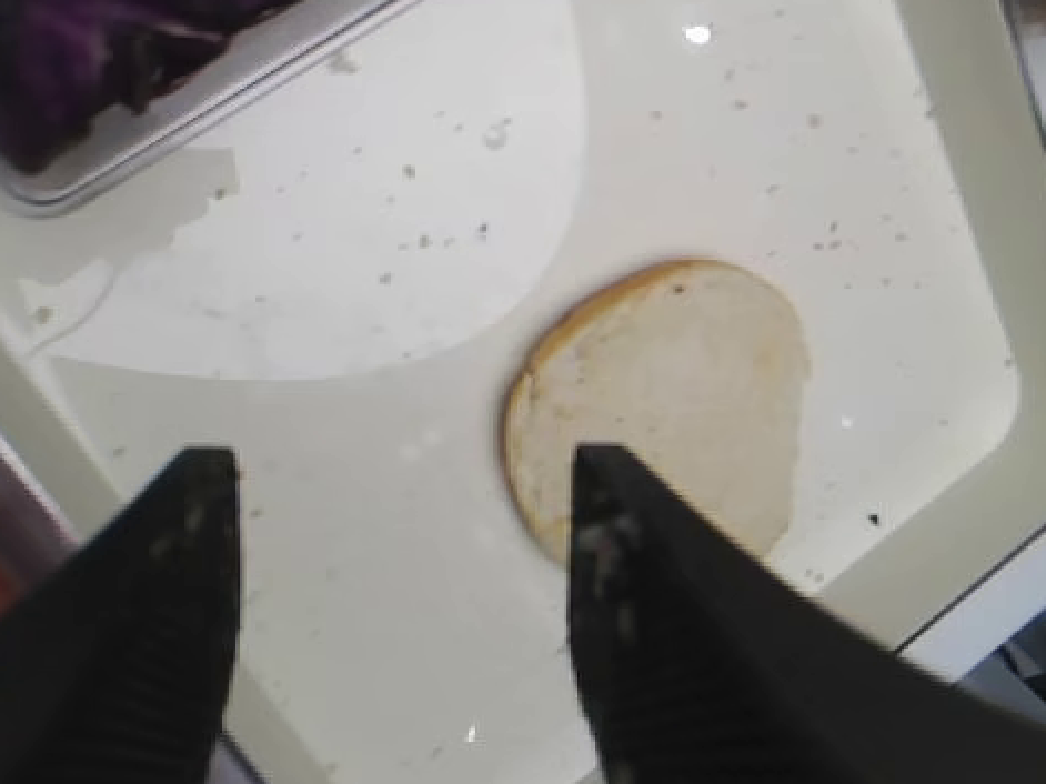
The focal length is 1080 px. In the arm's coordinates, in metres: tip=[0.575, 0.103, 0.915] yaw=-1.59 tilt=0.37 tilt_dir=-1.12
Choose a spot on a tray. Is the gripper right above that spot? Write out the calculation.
Tray: pixel (587, 112)
Spot straight below the gripper: (213, 288)
Gap right in the picture ~ 0.090 m
Gap up in the picture ~ 0.036 m
Picture right, in the arm's axes = (cos(yaw), sin(yaw)) = (cos(-1.59), sin(-1.59)) = (-0.019, -1.000)
Picture up, in the arm's axes = (-sin(yaw), cos(yaw)) = (1.000, -0.019)
Move = gap right * picture right + gap up * picture up = 0.090 * (-0.019, -1.000) + 0.036 * (1.000, -0.019) = (0.034, -0.091) m
New position = tip + move = (0.575, 0.103) + (0.034, -0.091) = (0.609, 0.012) m
Distance to move = sqrt(0.034**2 + (-0.091)**2) = 0.097 m
Lined up (within 0.02 m)? 0.097 >= 0.02, so no
